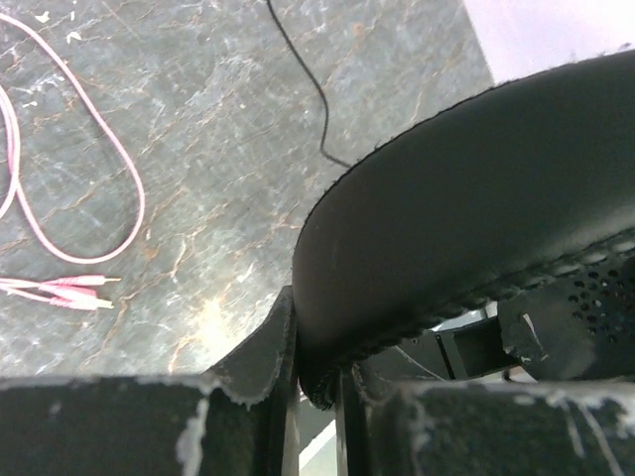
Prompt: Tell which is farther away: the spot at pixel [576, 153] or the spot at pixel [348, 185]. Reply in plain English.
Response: That's the spot at pixel [348, 185].

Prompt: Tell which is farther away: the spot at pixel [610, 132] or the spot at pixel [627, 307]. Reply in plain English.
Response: That's the spot at pixel [627, 307].

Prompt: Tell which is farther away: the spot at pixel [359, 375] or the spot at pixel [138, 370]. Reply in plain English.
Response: That's the spot at pixel [138, 370].

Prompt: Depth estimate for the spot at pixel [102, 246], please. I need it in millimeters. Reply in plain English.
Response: The camera is 368 mm from the spot at pixel [102, 246].

